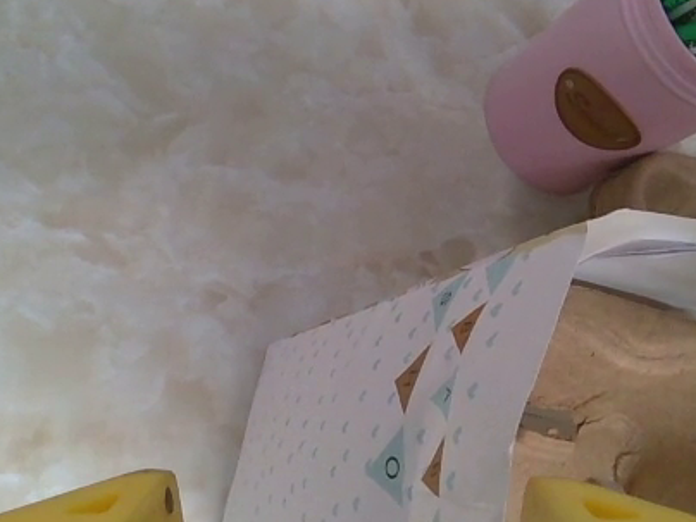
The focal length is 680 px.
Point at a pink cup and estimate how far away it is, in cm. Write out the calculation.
Location: (605, 90)
Opposite edges: (560, 18), (654, 150)
Span in the image = sqrt((654 - 560)^2 + (150 - 18)^2) = 162 px
Real span: about 9.3 cm
Distance from the camera = focal length * real span / span in the image = 680 * 9.3 / 162 = 39.0 cm
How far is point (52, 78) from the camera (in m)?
0.371
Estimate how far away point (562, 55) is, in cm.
38.2
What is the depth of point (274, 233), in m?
0.391
